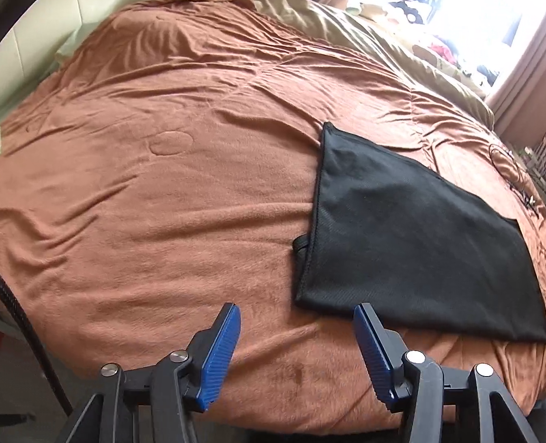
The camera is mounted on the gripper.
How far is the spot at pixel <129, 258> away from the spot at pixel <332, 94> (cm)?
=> The distance is about 51.0 cm.
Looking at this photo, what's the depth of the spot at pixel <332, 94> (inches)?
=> Its depth is about 19.4 in.
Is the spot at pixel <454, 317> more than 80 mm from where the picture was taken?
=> Yes.
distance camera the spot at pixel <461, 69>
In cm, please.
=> Close to 108.5 cm.
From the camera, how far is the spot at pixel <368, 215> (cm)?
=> The camera is 25.5 cm from the spot at pixel <368, 215>.
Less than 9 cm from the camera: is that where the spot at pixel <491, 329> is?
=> No.
